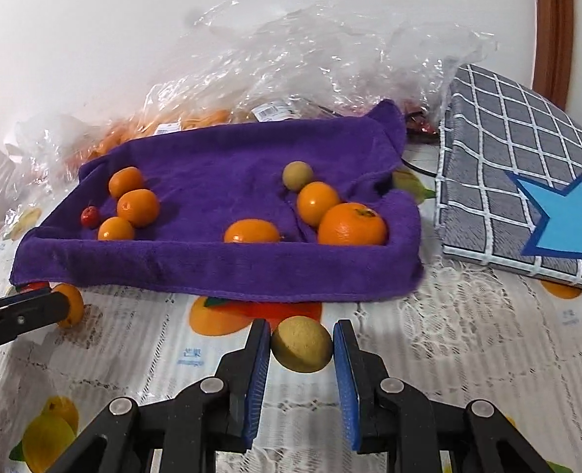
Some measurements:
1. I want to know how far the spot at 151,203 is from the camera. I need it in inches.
Approx. 9.7 in.
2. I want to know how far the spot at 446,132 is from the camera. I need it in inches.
Approx. 10.7 in.
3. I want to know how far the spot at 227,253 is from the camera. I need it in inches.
Approx. 6.7 in.
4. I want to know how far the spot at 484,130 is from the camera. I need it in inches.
Approx. 9.9 in.
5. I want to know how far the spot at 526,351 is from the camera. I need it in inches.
Approx. 5.0 in.
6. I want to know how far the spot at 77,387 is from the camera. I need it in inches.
Approx. 5.5 in.
